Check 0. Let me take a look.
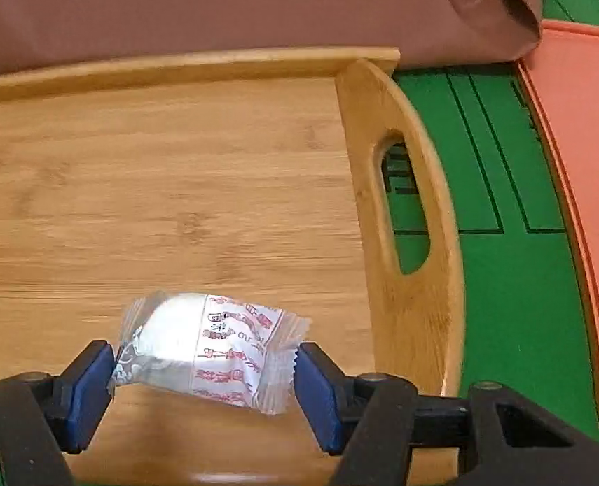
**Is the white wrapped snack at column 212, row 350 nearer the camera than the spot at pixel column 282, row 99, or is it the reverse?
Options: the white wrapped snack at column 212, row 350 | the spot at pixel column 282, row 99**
the white wrapped snack at column 212, row 350

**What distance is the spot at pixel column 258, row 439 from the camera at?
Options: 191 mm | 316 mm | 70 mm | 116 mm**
191 mm

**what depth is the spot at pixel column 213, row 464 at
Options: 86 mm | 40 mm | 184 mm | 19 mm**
184 mm

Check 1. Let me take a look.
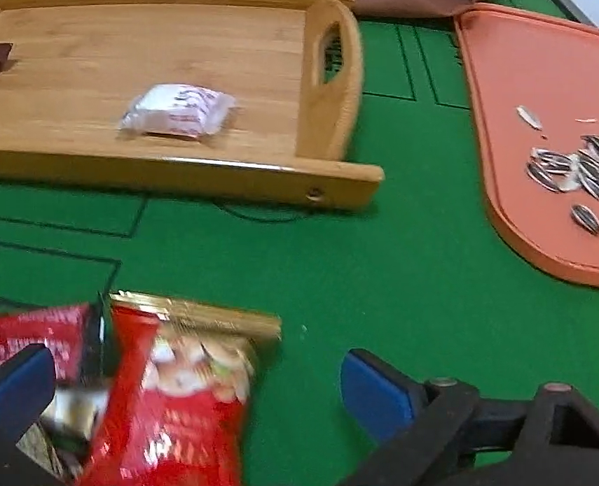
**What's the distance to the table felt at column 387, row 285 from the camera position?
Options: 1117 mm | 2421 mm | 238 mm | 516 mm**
238 mm

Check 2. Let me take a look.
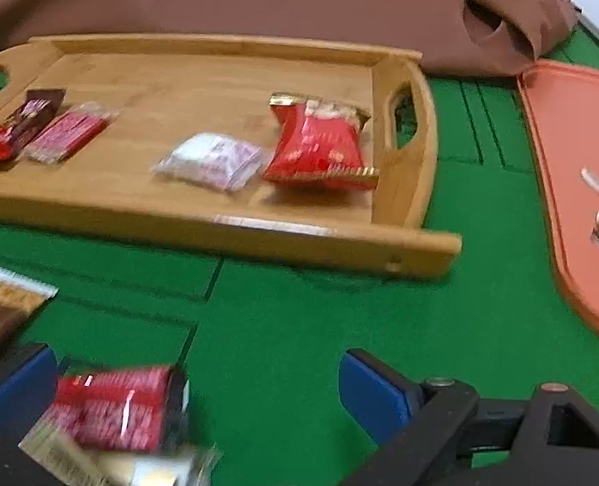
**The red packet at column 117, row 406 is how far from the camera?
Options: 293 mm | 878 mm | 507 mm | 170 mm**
170 mm

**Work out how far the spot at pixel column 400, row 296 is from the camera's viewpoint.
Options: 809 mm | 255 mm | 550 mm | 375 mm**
255 mm

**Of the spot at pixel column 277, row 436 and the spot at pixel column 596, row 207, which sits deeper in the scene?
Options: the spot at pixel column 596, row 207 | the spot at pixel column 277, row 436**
the spot at pixel column 596, row 207

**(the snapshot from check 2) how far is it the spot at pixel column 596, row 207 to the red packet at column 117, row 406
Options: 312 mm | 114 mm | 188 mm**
312 mm

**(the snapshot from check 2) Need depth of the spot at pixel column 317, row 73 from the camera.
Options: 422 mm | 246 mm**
422 mm

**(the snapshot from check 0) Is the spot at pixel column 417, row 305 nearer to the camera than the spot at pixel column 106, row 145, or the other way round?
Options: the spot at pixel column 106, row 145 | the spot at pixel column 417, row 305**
the spot at pixel column 417, row 305

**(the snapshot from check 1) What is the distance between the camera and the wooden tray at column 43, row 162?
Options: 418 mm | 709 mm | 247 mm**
247 mm

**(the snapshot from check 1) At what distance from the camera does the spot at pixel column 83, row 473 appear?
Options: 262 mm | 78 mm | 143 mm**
143 mm

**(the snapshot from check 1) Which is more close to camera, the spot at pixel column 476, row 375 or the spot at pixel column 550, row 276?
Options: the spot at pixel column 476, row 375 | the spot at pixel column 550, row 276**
the spot at pixel column 476, row 375

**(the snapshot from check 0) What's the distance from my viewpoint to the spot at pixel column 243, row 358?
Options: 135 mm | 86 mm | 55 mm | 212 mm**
135 mm

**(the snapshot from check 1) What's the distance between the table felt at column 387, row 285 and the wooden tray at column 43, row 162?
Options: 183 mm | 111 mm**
183 mm

